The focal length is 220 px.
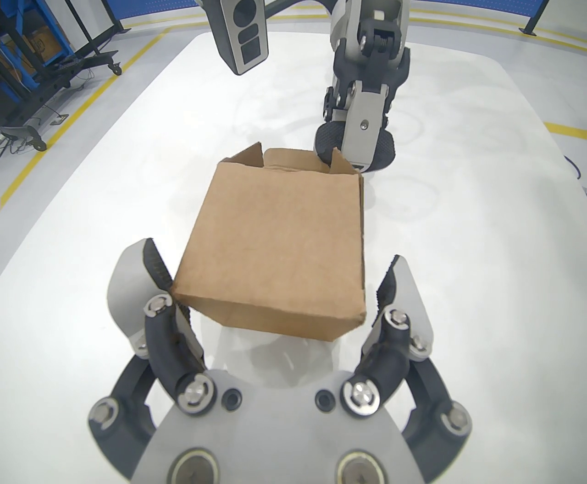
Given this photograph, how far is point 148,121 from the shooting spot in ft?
0.95

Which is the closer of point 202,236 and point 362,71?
point 202,236

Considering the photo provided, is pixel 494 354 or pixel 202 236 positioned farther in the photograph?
pixel 494 354

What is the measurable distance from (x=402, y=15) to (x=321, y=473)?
0.720 feet

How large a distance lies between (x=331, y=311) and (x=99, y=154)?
334 millimetres

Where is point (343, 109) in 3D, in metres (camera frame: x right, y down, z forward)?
(0.044, -0.096, 0.151)

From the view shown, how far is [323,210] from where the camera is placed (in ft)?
0.37

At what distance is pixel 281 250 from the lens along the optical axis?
4.02 inches

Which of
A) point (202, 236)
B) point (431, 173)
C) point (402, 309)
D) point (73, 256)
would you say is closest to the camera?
point (402, 309)

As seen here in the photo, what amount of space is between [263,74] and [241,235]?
1.147 ft

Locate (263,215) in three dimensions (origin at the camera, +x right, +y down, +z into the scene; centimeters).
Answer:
(-0.8, -1.6, 11.2)

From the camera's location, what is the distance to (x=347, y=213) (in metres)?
0.11

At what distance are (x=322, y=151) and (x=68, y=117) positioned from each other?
231.8 cm

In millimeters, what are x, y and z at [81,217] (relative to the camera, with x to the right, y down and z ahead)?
(-205, -30, 217)

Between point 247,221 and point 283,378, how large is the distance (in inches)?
4.23

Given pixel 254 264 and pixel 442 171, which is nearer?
pixel 254 264

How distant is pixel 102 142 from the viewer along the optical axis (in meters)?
0.27

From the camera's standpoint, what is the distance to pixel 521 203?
20.8 centimetres

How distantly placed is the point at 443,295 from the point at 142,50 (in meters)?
3.11

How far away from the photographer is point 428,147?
248 mm

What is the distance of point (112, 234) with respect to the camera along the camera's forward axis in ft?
0.67

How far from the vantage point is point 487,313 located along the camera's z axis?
0.16 metres

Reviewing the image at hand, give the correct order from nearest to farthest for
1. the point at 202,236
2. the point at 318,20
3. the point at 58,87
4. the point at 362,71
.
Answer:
the point at 202,236, the point at 362,71, the point at 58,87, the point at 318,20
